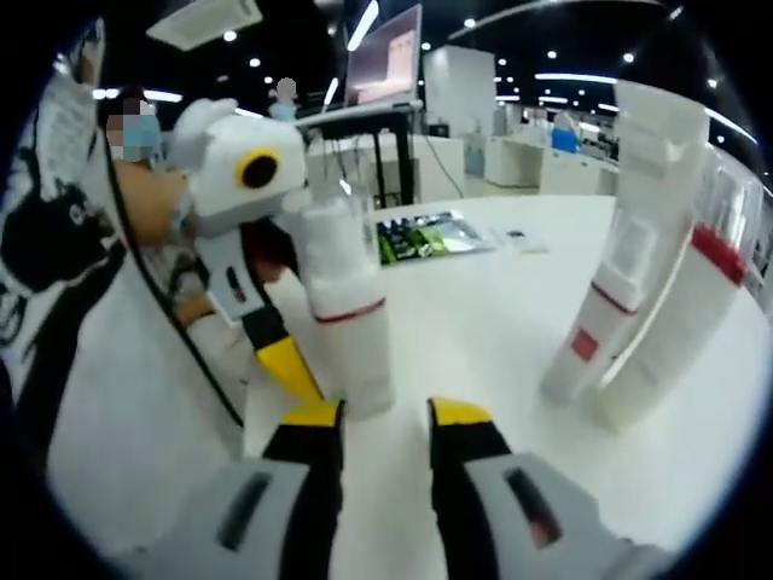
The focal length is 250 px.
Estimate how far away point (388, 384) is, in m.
0.133
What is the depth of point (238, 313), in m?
0.126
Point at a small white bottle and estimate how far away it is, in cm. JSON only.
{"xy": [339, 260], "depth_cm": 9.4}
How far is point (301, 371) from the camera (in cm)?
12.7
